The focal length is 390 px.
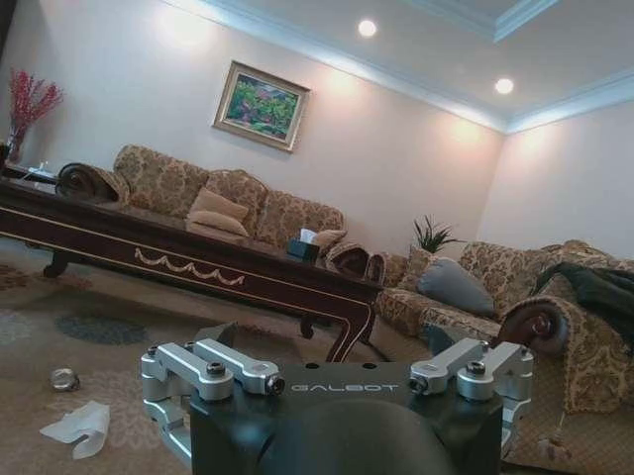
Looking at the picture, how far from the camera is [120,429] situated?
103.4cm

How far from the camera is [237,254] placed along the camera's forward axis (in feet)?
5.515

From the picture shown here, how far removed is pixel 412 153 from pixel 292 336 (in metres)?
2.637

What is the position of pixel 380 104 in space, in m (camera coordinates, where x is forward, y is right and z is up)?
(4.104, 0.726, 1.439)

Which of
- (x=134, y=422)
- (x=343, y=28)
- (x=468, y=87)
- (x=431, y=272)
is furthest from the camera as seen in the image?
(x=468, y=87)

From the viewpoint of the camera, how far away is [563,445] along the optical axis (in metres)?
1.347

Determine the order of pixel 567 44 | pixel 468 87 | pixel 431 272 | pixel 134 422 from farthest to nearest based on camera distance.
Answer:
pixel 468 87, pixel 567 44, pixel 431 272, pixel 134 422

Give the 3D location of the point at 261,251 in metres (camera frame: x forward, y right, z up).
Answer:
(1.682, -0.222, -0.053)

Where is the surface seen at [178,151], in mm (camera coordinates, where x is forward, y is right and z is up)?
(3716, -1284, 846)

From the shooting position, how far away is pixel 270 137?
153.01 inches

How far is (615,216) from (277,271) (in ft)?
8.750

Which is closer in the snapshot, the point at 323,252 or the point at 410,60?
the point at 323,252

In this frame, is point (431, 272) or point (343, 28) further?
point (343, 28)

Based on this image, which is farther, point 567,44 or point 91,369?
point 567,44

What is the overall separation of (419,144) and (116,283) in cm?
326.4

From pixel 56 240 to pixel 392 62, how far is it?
11.809ft

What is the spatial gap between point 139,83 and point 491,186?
12.701ft

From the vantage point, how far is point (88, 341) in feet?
4.978

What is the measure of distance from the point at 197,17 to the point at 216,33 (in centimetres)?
22.1

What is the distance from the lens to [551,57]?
317.7cm

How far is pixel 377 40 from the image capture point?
3.667 m

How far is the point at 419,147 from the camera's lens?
4.219m

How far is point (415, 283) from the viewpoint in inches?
105.64
